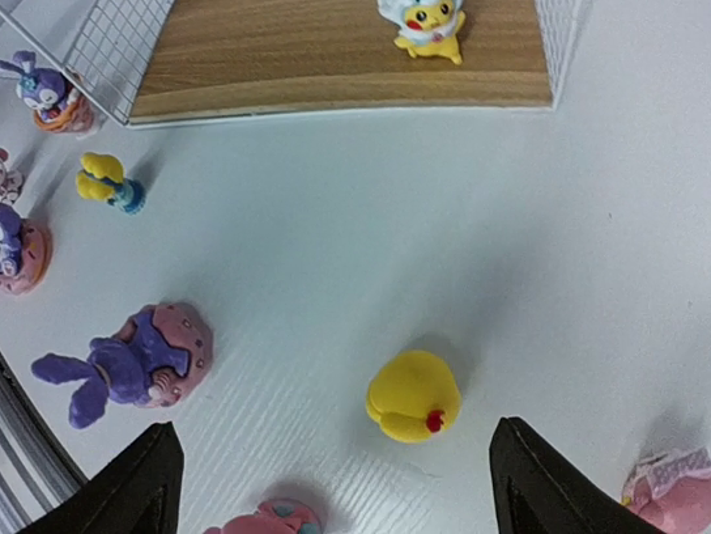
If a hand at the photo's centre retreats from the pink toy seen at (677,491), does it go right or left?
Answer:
left
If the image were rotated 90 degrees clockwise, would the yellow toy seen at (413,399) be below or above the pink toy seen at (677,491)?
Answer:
above
